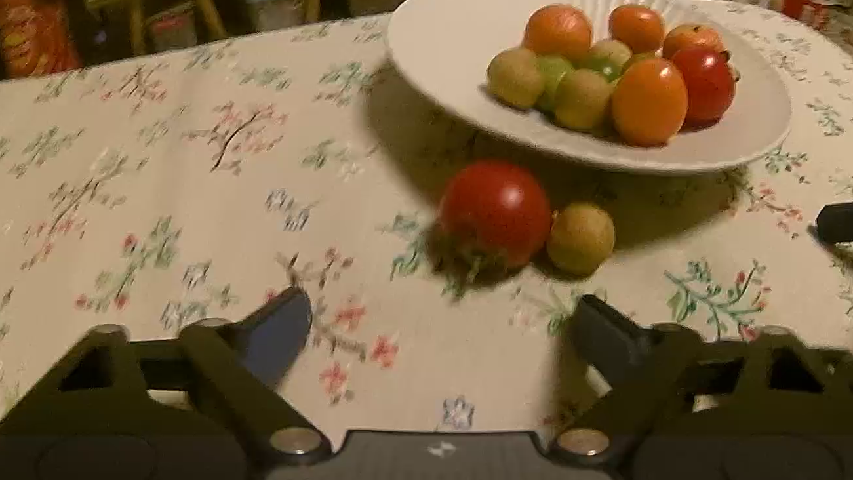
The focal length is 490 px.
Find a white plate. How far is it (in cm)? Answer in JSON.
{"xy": [456, 46], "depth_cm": 25.2}
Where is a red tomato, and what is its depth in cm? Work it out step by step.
Pixel: (495, 214)
Edges: (441, 203), (550, 225)
Span in the image = √((550 − 441)² + (225 − 203)²) = 111 px
Actual span ≈ 3.8 cm
Distance = focal length × actual span ÷ span in the image = 490 × 3.8 ÷ 111 = 16.8 cm
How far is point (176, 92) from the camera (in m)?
0.259
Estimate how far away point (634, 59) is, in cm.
23.7
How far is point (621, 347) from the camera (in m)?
0.109
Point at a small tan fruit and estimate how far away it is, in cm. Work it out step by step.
Pixel: (581, 238)
Edges: (572, 275), (591, 204)
Span in the image = √((591 − 572)² + (275 − 204)²) = 73 px
Actual span ≈ 2.6 cm
Distance = focal length × actual span ÷ span in the image = 490 × 2.6 ÷ 73 = 17.5 cm
